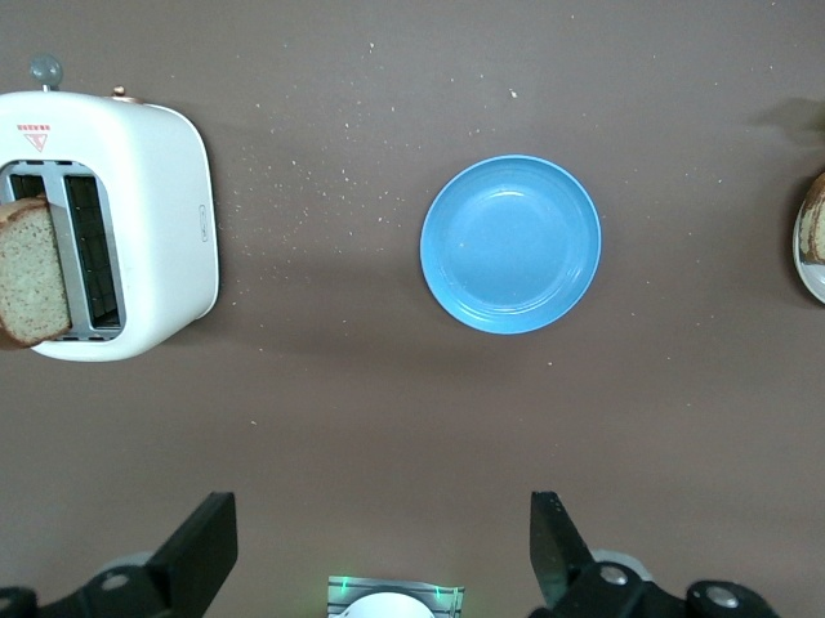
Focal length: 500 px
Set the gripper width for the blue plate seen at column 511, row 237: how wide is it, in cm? 19.7 centimetres
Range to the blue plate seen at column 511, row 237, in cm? 56.1 centimetres
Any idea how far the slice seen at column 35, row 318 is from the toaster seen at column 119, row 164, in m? 0.137 metres
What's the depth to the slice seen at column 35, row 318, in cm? 38.7 centimetres
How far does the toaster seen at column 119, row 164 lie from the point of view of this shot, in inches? 15.2 inches
